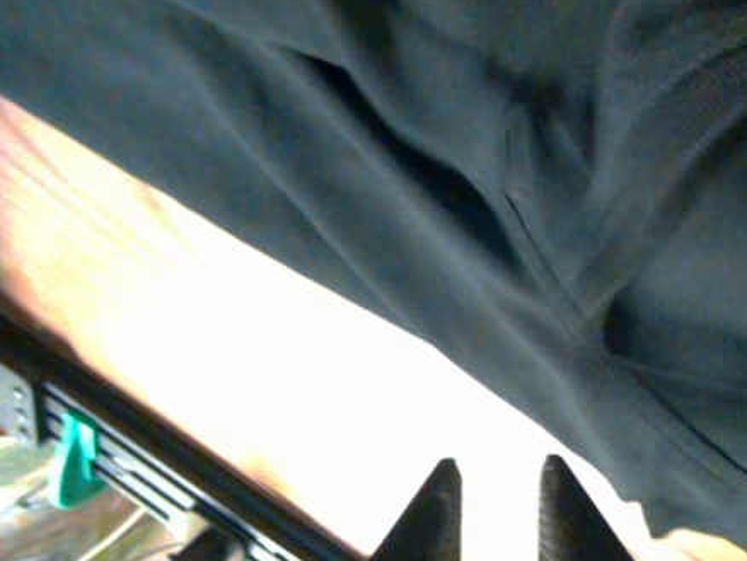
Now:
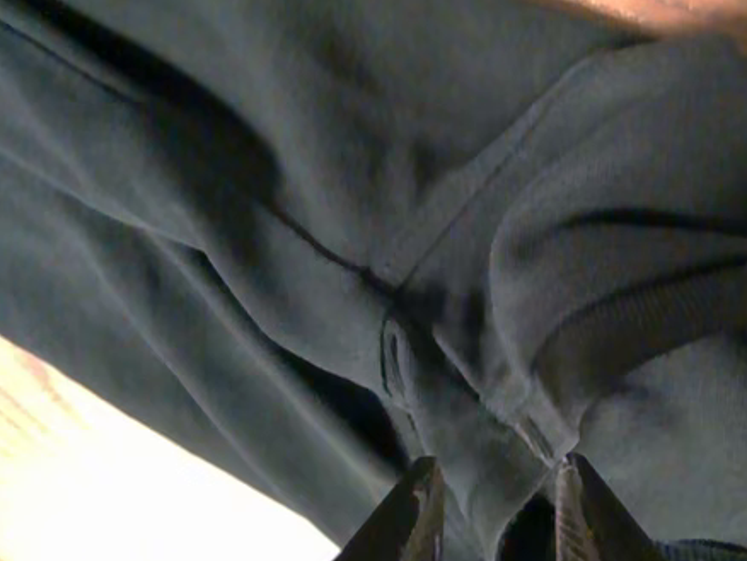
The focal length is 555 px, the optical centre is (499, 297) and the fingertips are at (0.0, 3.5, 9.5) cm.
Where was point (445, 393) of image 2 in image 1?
[563, 174]
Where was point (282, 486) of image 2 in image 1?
[389, 295]
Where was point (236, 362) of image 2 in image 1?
[349, 175]
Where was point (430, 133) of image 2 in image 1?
out of view
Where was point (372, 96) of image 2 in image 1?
out of view
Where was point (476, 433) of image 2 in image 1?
[588, 218]
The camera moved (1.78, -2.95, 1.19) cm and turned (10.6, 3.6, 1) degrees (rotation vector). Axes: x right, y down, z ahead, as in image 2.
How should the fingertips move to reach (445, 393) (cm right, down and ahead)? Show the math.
In image 1: (563, 174)
Lens distortion: small
Corrected for the turn = (563, 174) rotated by (-10.6, -3.6, -1) degrees = (525, 278)
Disparity in y = 278 - 393 = -115 px
Pixels from centre = 278 - 297 = -19 px
Depth = (focal length * move down - pixels from centre * move ahead) / disparity = (555 * (-2.95) - (-19) * 1.19) / (-115) = (-1637.25 - (-22.61)) / (-115) = -1614.64 / (-115) = 14.0 cm
Right of the camera = (x - centre x) * depth / focal length = (445 - 499) * 14.0 / 555 = -1.4 cm
Down from the camera = (y - centre y) * depth / focal length = (393 - 297) * 14.0 / 555 = 2.4 cm
From the fingertips = (right, down, depth) - fingertips = (-1.4, 2.4, 14.0) - (0.0, 3.5, 9.5) = (-1.4, -1.1, 4.5) cm
Between the fingers? no
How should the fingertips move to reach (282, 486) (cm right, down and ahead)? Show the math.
In image 1: (389, 295)
Lens distortion: small
Corrected for the turn = (389, 295) rotated by (-10.6, -3.6, -1) degrees = (351, 402)
Disparity in y = 402 - 486 = -84 px
Pixels from centre = 402 - 297 = 105 px
Depth = (focal length * move down - pixels from centre * move ahead) / disparity = (555 * (-2.95) - 105 * 1.19) / (-84) = (-1637.25 - 124.95) / (-84) = -1762.2 / (-84) = 21.0 cm
Right of the camera = (x - centre x) * depth / focal length = (282 - 499) * 21.0 / 555 = -8.2 cm
Down from the camera = (y - centre y) * depth / focal length = (486 - 297) * 21.0 / 555 = 7.2 cm
From the fingertips = (right, down, depth) - fingertips = (-8.2, 7.2, 21.0) - (0.0, 3.5, 9.5) = (-8.2, 3.7, 11.5) cm
Between the fingers? no
